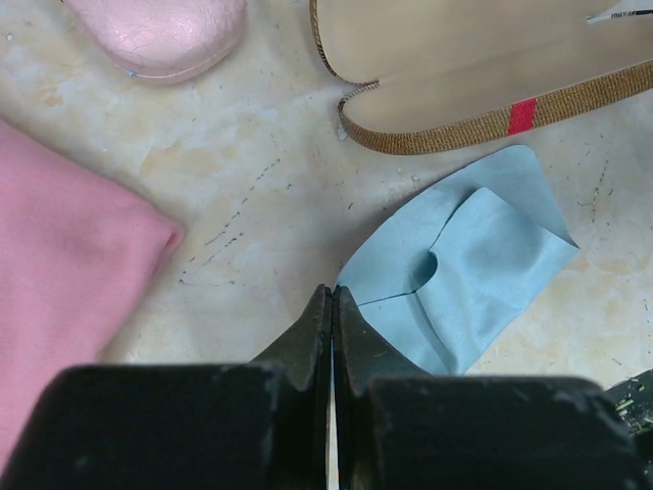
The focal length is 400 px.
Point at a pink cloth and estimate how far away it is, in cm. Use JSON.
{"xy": [85, 245], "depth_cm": 14.3}
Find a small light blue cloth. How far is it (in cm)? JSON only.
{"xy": [465, 255], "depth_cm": 18.0}
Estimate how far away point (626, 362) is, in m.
0.200
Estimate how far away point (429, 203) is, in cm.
17.8
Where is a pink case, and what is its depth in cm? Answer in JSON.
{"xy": [166, 41], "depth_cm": 14.1}
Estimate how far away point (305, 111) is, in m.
0.177
